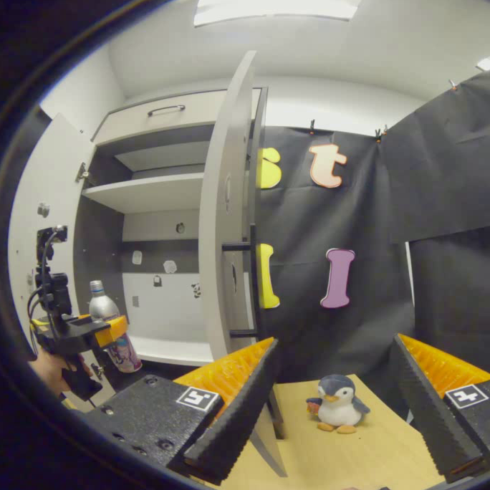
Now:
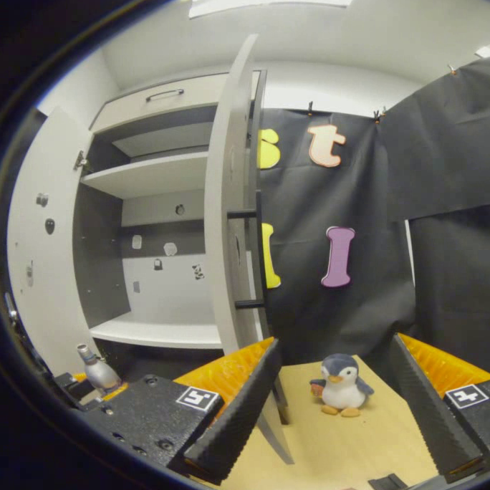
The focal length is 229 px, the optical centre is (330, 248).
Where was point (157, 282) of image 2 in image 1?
[155, 298]
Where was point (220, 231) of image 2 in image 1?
[212, 266]
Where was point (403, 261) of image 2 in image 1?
[403, 283]
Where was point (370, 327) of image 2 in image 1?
[368, 347]
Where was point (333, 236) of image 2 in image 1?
[333, 257]
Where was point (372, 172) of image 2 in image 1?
[373, 193]
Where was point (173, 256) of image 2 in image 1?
[173, 273]
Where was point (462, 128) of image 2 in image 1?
[462, 148]
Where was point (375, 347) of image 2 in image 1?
[374, 366]
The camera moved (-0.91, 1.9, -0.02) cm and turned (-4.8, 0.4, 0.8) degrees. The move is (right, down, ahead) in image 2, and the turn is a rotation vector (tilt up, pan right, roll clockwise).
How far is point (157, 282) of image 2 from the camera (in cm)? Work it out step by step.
Match in image 1: (155, 298)
Lens distortion: too large to triangulate
Depth ≈ 55.9 cm
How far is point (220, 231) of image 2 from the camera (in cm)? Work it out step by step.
Match in image 1: (212, 266)
Lens distortion: too large to triangulate
Depth ≈ 16.9 cm
